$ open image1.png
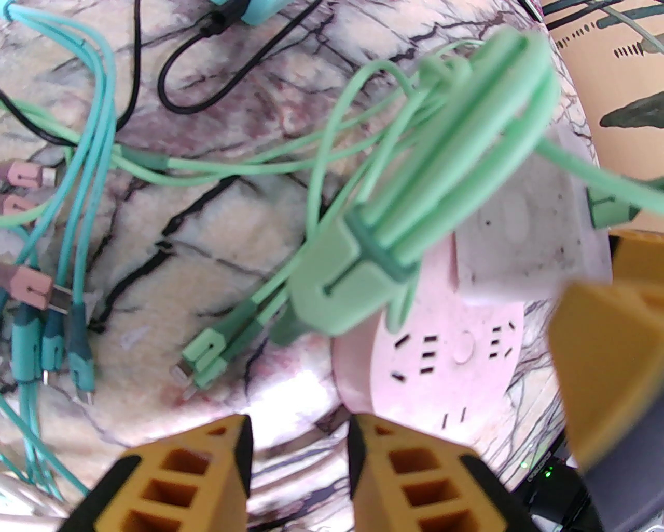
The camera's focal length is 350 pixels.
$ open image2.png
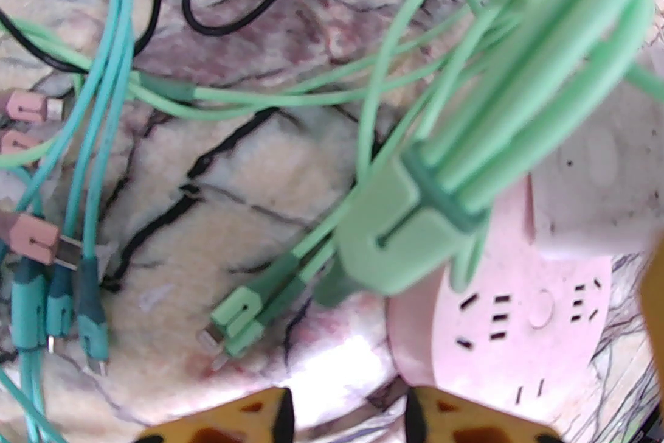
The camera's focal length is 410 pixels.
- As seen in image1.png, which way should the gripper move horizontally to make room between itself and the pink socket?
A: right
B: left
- B: left
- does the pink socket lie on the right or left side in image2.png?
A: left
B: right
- B: right
